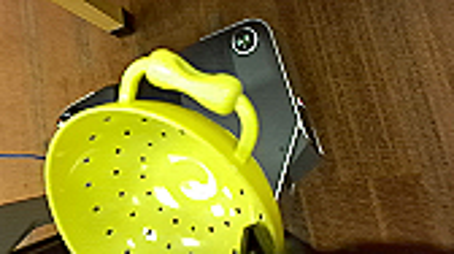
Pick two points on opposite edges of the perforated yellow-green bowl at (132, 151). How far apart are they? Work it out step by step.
True size: about 10.9 cm
Endpoints: (49, 151), (249, 151)
Size in pixels = 249 - 49 = 200 px
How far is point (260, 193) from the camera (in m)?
0.116
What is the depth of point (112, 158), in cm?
14.8
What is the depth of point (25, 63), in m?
1.227
